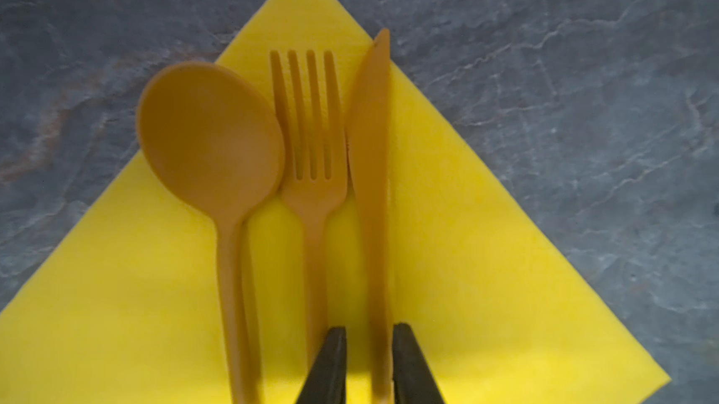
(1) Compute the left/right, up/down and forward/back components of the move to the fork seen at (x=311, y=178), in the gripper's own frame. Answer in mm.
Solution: Left by 16 mm; up by 46 mm; forward by 24 mm.
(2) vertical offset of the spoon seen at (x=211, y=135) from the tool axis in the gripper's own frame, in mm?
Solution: Up by 62 mm.
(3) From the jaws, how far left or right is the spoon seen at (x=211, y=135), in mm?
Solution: Left by 44 mm.
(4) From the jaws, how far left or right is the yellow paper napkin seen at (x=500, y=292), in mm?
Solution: Right by 52 mm.
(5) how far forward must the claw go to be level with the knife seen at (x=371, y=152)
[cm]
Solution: 2.8 cm.
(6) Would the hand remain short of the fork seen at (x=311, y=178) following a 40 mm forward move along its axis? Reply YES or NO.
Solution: NO.
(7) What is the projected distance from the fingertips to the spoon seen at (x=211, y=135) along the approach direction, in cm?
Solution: 1.9 cm.
